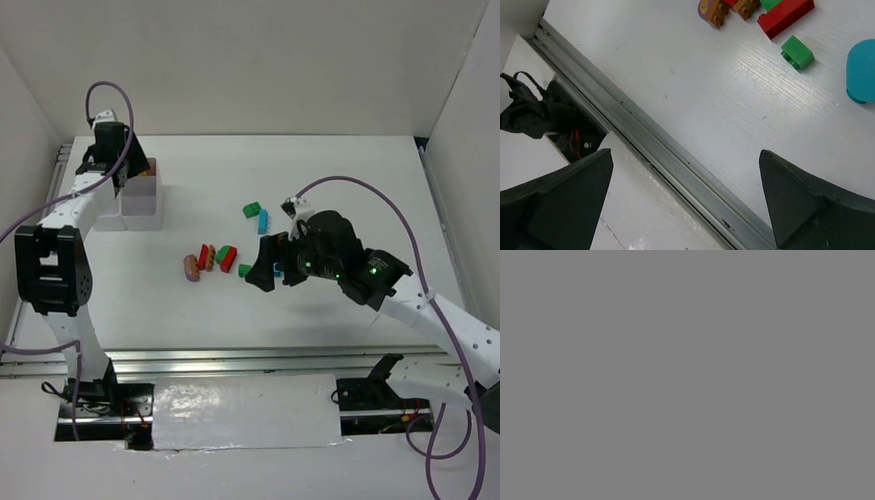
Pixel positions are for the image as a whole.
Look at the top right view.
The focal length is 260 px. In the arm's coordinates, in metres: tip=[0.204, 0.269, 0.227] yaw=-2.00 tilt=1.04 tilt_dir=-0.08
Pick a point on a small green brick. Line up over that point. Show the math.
Small green brick: at (797, 54)
Spot straight below the gripper: (773, 148)
Error right in the image ≈ 0.038 m
Error up in the image ≈ 0.107 m
Image right, in the arm's axes = (cos(yaw), sin(yaw)) = (cos(-2.00), sin(-2.00)) = (-0.416, -0.909)
Image up, in the arm's axes = (-sin(yaw), cos(yaw)) = (0.909, -0.416)
Move = error right · image right + error up · image up = 0.038 · (-0.416, -0.909) + 0.107 · (0.909, -0.416) = (0.081, -0.079) m
Target = tip + move = (0.204, 0.269) + (0.081, -0.079) = (0.285, 0.190) m
Length of the move = √(0.081² + (-0.079)²) = 0.113 m
Lined up to begin with (within 0.02 m)? 0.113 ≥ 0.02, so no
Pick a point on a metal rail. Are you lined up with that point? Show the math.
Metal rail: at (676, 157)
Spot straight below the gripper: (773, 148)
Error right in the image ≈ -0.153 m
Error up in the image ≈ -0.016 m
Image right, in the arm's axes = (cos(yaw), sin(yaw)) = (cos(-2.00), sin(-2.00)) = (-0.416, -0.909)
Image up, in the arm's axes = (-sin(yaw), cos(yaw)) = (0.909, -0.416)
Move = error right · image right + error up · image up = -0.153 · (-0.416, -0.909) + (-0.016) · (0.909, -0.416) = (0.049, 0.146) m
Target = tip + move = (0.204, 0.269) + (0.049, 0.146) = (0.253, 0.415) m
Length of the move = √(0.049² + 0.146²) = 0.154 m
Lined up (within 0.02 m)? 0.154 ≥ 0.02, so no
